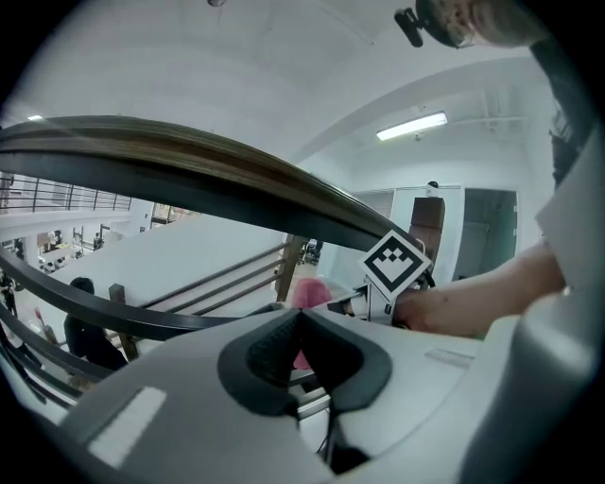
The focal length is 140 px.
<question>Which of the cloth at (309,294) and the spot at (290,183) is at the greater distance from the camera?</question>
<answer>The cloth at (309,294) is farther.</answer>
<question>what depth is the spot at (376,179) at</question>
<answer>9.0 feet.</answer>
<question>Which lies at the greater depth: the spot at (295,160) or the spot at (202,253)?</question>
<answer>The spot at (295,160) sits farther back.</answer>
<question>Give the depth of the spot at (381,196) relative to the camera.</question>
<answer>8.9 feet from the camera.</answer>
